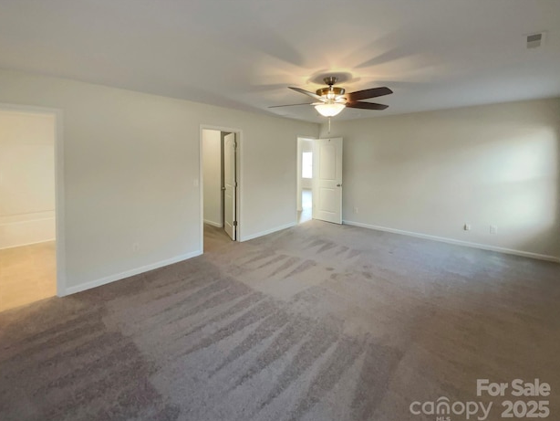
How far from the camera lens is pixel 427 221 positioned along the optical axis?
5.64 meters

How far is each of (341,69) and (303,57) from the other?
54 cm

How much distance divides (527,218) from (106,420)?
586cm

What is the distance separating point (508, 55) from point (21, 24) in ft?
12.7

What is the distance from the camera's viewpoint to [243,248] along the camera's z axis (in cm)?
499

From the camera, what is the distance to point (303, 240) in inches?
215

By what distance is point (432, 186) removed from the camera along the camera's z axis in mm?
5511

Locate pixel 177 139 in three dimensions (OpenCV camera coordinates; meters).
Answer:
(-1.52, -1.05, 4.25)

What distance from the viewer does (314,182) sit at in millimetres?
7344

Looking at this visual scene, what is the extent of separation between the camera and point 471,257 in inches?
180

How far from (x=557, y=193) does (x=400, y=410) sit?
453 cm

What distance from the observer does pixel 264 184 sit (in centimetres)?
581

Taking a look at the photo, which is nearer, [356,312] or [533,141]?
[356,312]

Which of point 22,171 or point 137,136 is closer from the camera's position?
point 137,136

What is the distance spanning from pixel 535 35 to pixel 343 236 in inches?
162

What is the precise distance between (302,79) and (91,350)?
3269 millimetres

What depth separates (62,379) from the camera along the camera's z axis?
1.98m

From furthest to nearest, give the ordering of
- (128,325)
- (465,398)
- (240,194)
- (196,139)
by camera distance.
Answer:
(240,194) → (196,139) → (128,325) → (465,398)

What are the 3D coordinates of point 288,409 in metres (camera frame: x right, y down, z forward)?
(0.05, 1.22, 1.74)

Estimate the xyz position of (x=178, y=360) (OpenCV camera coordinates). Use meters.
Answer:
(-0.78, 1.15, 2.19)

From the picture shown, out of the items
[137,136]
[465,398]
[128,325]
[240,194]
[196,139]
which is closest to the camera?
[465,398]

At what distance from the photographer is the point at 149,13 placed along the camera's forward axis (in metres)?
1.86

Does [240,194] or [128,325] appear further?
[240,194]
